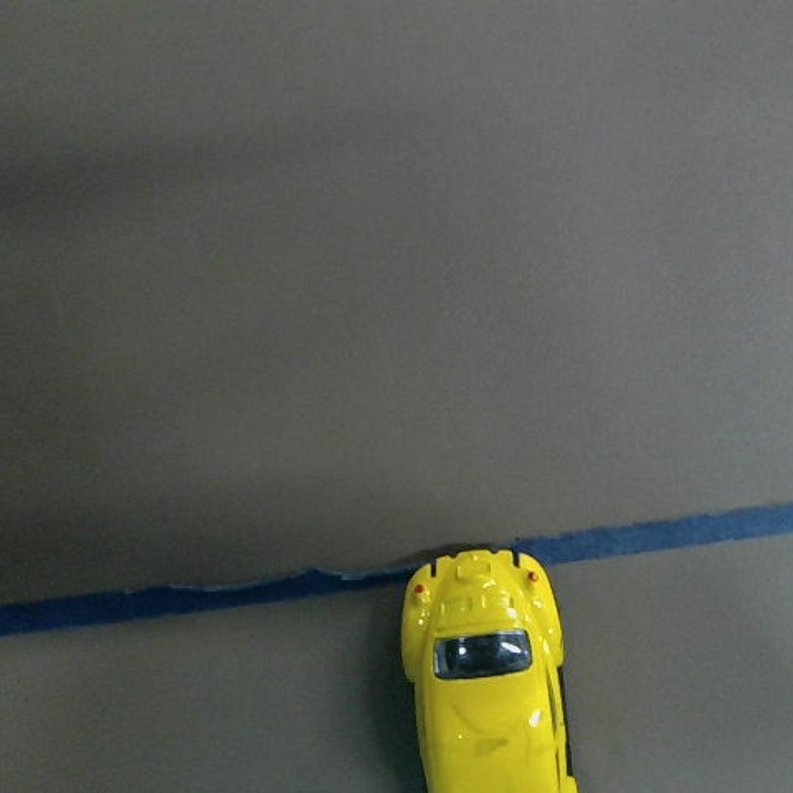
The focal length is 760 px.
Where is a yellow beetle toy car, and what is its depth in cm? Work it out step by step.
Location: (483, 653)
Edge pixels: (412, 681), (560, 667)
Span in the image = √((560 - 412)² + (681 - 667)²) = 149 px
True span ≈ 4.2 cm
Depth = focal length × true span / span in the image = 760 × 4.2 / 149 = 21.4 cm
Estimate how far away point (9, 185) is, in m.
0.22
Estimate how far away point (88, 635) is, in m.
0.24
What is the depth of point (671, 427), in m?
0.23
